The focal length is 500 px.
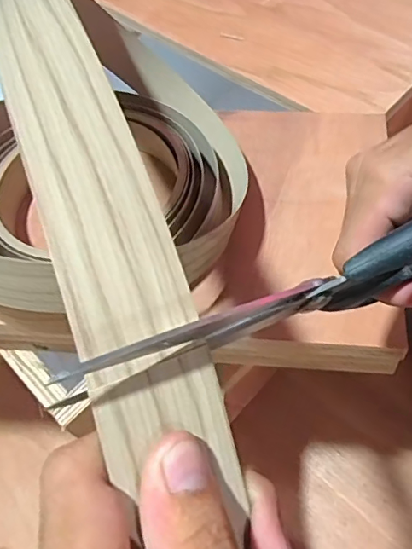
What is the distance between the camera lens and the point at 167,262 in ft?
0.566

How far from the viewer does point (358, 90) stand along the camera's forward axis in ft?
1.777

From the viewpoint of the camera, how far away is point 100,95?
194mm

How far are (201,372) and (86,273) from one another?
4.8cm

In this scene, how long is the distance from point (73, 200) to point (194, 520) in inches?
4.07

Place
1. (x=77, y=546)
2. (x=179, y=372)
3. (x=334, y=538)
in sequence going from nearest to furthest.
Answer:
(x=77, y=546) < (x=179, y=372) < (x=334, y=538)

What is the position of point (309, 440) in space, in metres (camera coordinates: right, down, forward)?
(0.155, 0.236, 0.754)

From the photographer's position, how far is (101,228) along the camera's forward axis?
0.561 ft

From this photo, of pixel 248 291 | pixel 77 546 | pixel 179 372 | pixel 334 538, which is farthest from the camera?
pixel 334 538

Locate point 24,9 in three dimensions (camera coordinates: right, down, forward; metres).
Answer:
(-0.083, -0.123, 0.227)

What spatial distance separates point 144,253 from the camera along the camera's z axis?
171mm

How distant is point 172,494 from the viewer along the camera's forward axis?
0.150m

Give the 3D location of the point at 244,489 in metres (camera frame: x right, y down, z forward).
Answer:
(0.014, 0.067, 0.170)

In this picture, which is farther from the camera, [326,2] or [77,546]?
[326,2]

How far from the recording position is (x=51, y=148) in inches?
7.10

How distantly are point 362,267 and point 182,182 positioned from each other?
0.257 m

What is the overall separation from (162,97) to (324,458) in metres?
0.553

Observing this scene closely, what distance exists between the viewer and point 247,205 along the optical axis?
1.413 feet

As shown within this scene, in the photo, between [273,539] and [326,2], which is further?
[326,2]

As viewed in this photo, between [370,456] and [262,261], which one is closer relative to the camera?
[262,261]

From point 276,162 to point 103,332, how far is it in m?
0.332

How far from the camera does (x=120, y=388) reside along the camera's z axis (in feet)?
0.518
